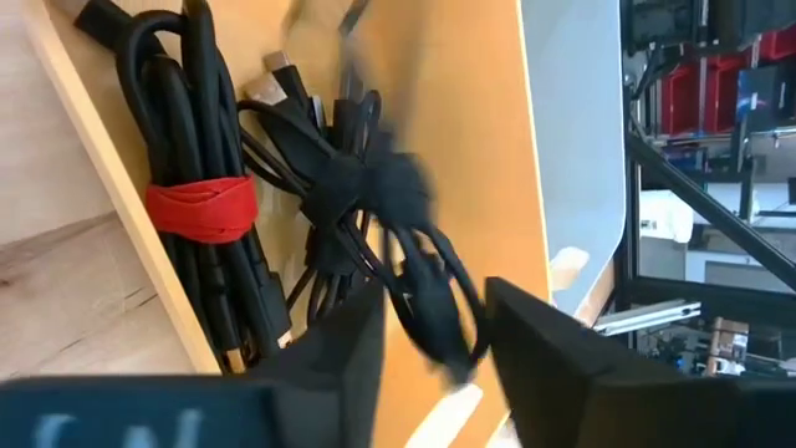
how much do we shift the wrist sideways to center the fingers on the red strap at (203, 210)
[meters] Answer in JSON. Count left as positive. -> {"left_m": 0.066}
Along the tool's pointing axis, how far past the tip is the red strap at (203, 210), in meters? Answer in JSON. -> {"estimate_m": 0.010}
